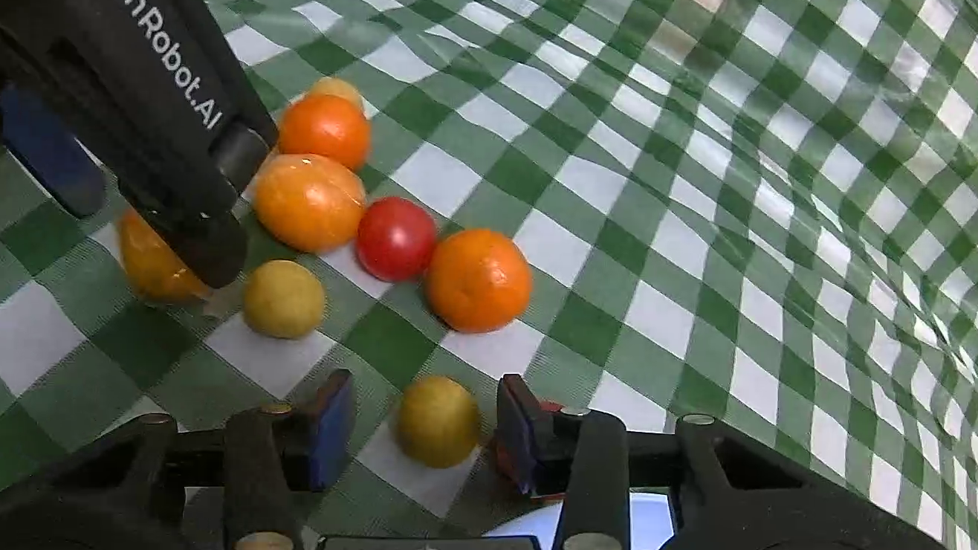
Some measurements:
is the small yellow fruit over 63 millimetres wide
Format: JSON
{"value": false}
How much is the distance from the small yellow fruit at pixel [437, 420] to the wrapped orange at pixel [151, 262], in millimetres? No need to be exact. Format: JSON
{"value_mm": 98}
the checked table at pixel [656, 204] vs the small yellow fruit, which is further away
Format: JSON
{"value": "checked table"}
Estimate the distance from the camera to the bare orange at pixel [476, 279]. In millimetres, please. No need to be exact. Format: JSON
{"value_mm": 195}
